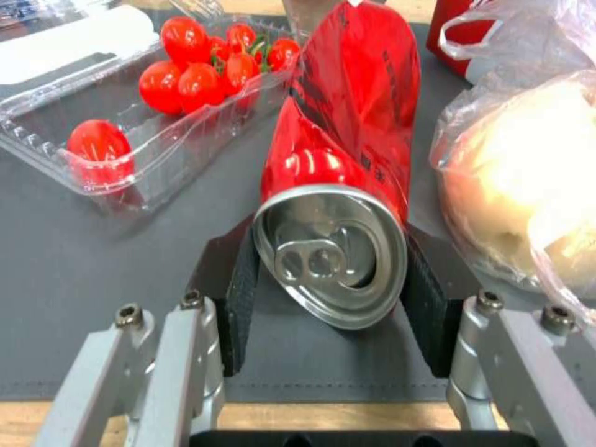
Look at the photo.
How far from the camera would you say the surface at (474,37) is? No need to be exact. Answer in a sentence. It's roughly 25 centimetres from the lens.
distance from camera to the surface at (389,81)? No need to be exact. Tell me briefly. Close to 13 centimetres.
Please report the distance between the lens and the surface at (464,244). No need to be exact. Answer in a sentence. The surface at (464,244) sits about 15 centimetres away.
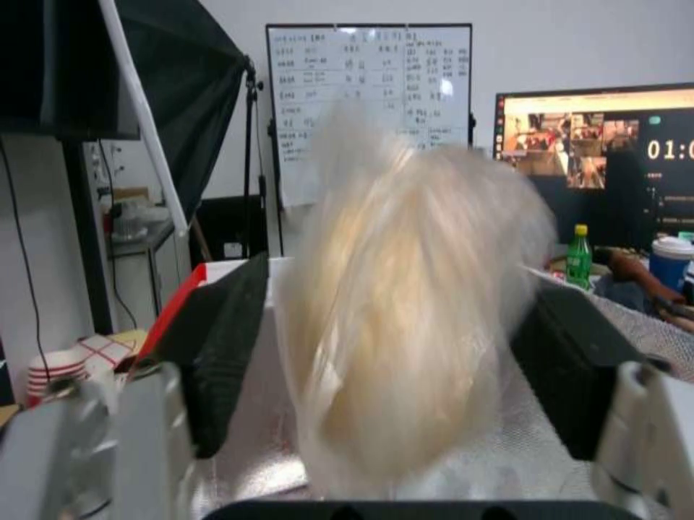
How far from the camera would you say the surface at (235,214) is? No need to be exact. Answer in a sentence. It's roughly 246 centimetres from the lens.
distance from camera to the surface at (102,317)? No need to be exact. Tell me briefly. Close to 115 centimetres.
Please report the distance between the lens and the surface at (429,141). No need to be exact. Answer in a sentence. The surface at (429,141) sits about 260 centimetres away.
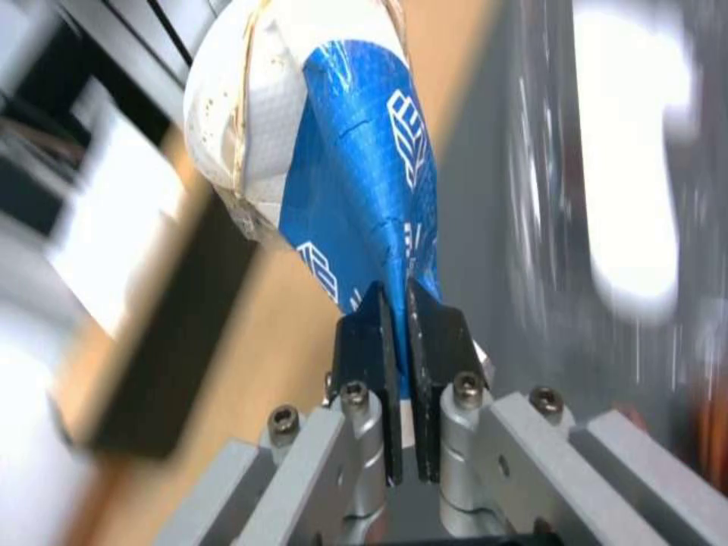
How far from the camera would you say the surface at (416,175) is? No need to be exact. Answer in a sentence. It's roughly 13 centimetres from the lens.
distance from camera to the surface at (46,453)? No need to be exact. Tell me briefly. Close to 28 centimetres.
Please report the distance between the lens and the surface at (50,378). No need to be exact. Answer in a sentence. The surface at (50,378) sits about 29 centimetres away.
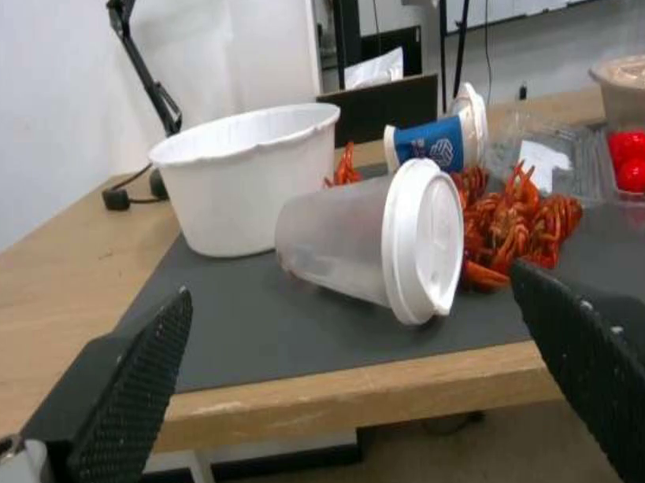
How far from the camera would you say the surface at (75,7) is? No need to be exact. Answer in a sentence. It's roughly 76 centimetres from the lens.
distance from camera to the surface at (544,12)? No need to be exact. Tell me briefly. Close to 244 centimetres.
Please report the distance between the lens and the surface at (552,245). No need to be exact. Answer in a sentence. The surface at (552,245) sits about 31 centimetres away.
